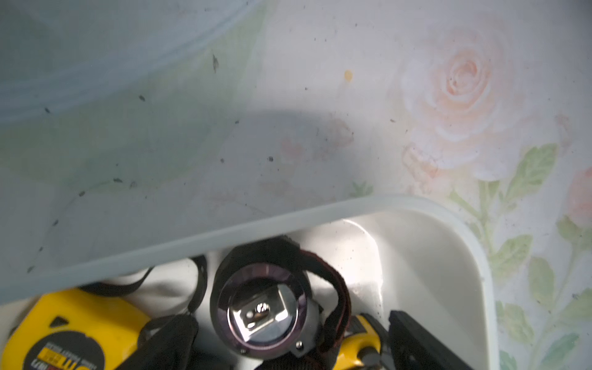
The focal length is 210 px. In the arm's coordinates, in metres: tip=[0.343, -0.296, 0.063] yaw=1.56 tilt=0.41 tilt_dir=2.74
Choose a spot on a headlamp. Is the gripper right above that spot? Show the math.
Headlamp: at (262, 314)
Where the gripper would land: (286, 303)
Gap right in the image ≈ -0.012 m
Gap up in the image ≈ -0.005 m
Image right, in the arm's axes = (cos(yaw), sin(yaw)) = (cos(1.56), sin(1.56)) = (0.011, 1.000)
Image up, in the arm's axes = (-sin(yaw), cos(yaw)) = (-1.000, 0.011)
Move = gap right × image right + gap up × image up = -0.012 × (0.011, 1.000) + (-0.005) × (-1.000, 0.011) = (0.005, -0.012) m
Target = tip + move = (0.343, -0.296) + (0.005, -0.012) = (0.348, -0.308) m
Length of the move = √(0.005² + (-0.012)²) = 0.013 m
Lined up (within 0.02 m)? 0.013 < 0.02, so yes
